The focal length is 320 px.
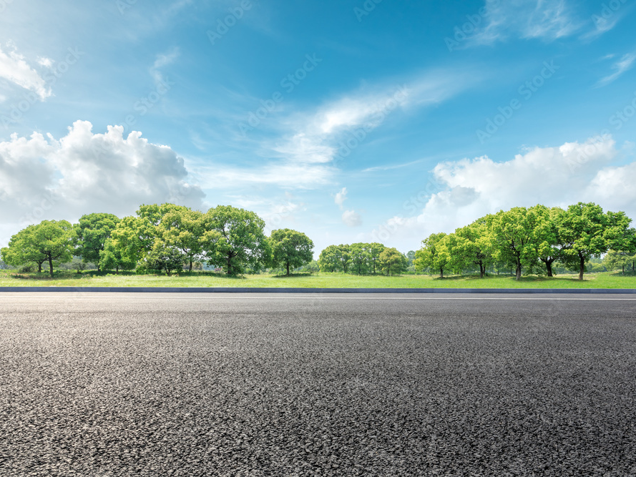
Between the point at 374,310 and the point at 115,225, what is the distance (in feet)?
181

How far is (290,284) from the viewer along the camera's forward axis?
88.2 feet

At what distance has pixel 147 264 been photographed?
3834cm

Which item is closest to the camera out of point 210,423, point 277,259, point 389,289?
point 210,423

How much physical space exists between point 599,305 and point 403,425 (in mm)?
12748

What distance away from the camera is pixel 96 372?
4134mm

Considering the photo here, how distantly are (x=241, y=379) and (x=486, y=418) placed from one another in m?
2.61

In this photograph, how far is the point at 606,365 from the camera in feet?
14.3

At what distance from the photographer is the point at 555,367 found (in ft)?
14.1

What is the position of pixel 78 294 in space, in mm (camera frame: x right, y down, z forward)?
(-11901, 2832, 15906)

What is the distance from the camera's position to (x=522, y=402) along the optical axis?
3175 mm

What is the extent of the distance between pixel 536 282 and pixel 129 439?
1475 inches

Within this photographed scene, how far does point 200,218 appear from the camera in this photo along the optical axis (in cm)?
4101

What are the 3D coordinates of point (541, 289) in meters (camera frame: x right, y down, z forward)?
(13.55, 3.14, 19.05)

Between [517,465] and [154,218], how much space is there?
50817mm

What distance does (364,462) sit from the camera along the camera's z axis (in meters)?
2.19

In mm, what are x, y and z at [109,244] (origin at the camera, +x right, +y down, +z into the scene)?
(-29247, 969, 44815)

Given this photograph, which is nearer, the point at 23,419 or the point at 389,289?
the point at 23,419

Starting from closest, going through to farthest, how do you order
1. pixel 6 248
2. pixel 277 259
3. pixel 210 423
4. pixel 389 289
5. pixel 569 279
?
pixel 210 423 → pixel 389 289 → pixel 569 279 → pixel 6 248 → pixel 277 259

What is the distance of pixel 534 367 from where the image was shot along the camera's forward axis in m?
4.29

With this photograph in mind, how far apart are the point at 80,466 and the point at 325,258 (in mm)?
75372

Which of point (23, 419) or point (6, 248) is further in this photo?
point (6, 248)

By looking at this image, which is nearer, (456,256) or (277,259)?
(456,256)
